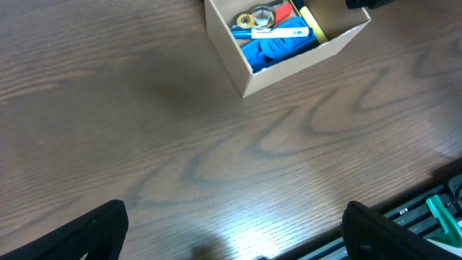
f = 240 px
forward TCP travel left to the yellow highlighter near column 310, row 18: 37 centimeters
the yellow highlighter near column 310, row 18 left or right of hand: Right
wrist frame vert delta from the gripper axis to the yellow highlighter near column 310, row 18: 7 centimeters up
